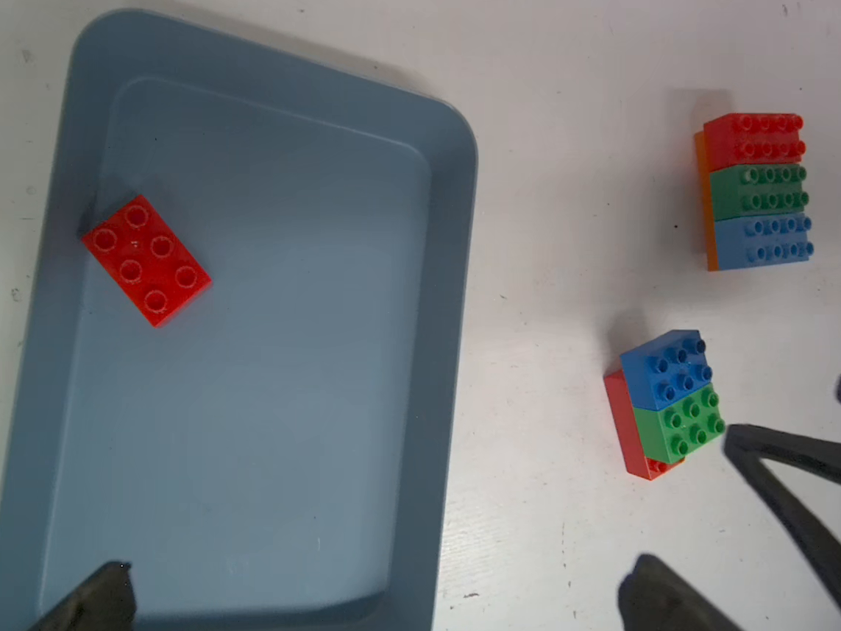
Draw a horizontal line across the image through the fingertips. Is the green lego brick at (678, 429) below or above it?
In the image, the green lego brick at (678, 429) is above the fingertips.
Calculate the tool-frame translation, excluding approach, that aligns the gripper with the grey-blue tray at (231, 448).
Aligning the claw with the grey-blue tray at (231, 448) in gripper coordinates takes 0.076 m left and 0.086 m down.
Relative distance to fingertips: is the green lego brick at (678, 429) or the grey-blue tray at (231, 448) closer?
Of the green lego brick at (678, 429) and the grey-blue tray, the one with less distance to the fingertips is the grey-blue tray.
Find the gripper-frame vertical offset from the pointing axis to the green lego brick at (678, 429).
In the end effector's frame, the vertical correction needed to align with the green lego brick at (678, 429) is 0.110 m down.
